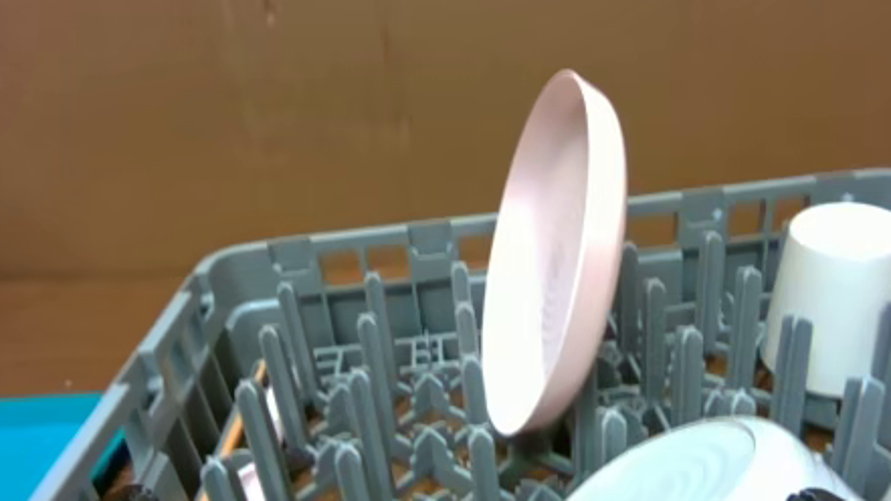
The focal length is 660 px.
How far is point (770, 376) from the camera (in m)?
0.38
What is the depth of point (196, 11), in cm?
56.6
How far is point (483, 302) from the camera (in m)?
0.46
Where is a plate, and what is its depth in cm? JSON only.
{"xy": [548, 255], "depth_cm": 38.6}
